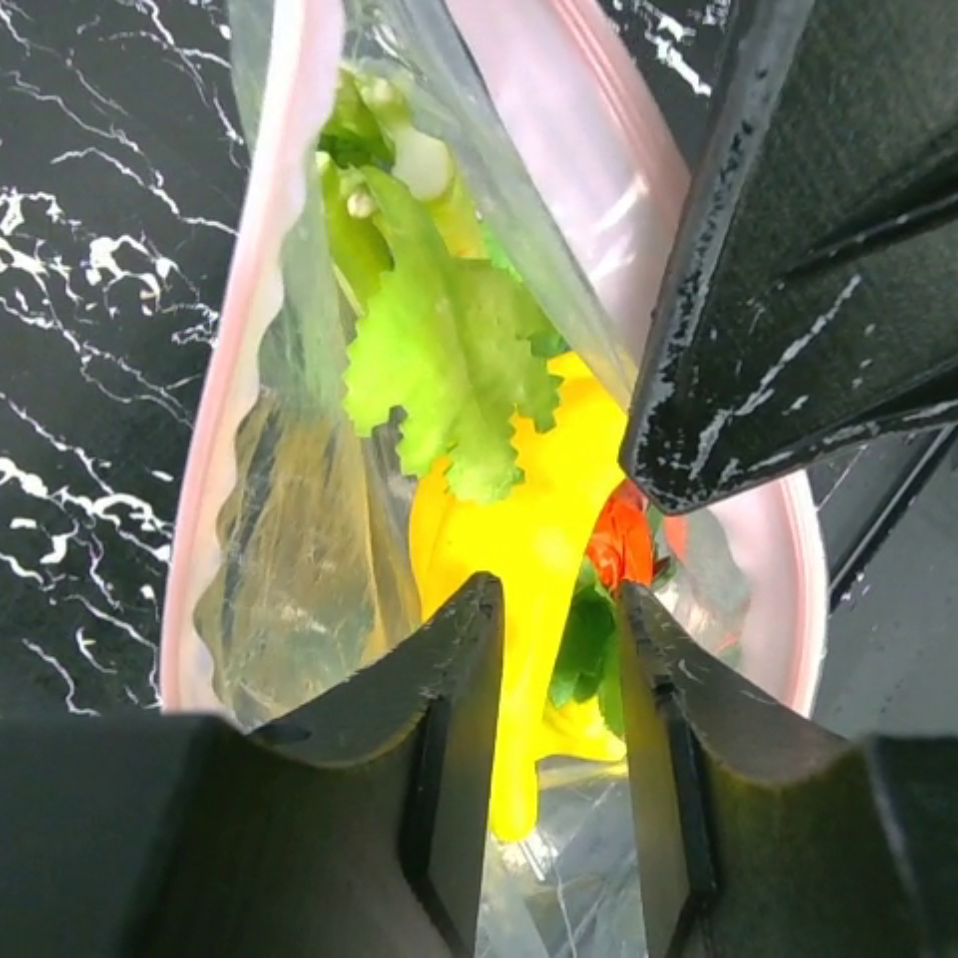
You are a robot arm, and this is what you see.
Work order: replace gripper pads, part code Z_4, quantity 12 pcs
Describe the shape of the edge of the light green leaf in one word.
Jagged

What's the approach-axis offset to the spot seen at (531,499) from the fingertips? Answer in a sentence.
The remaining forward travel before the fingers are even with the spot seen at (531,499) is 3 centimeters.

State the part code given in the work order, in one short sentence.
The part code is Z_4.

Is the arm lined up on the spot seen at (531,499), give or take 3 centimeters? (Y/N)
Y

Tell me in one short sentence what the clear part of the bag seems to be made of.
It seems to be made of transparent plastic.

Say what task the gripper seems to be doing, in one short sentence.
It seems to be putting a yellow item into, or taking it out of, a bag of colourful items.

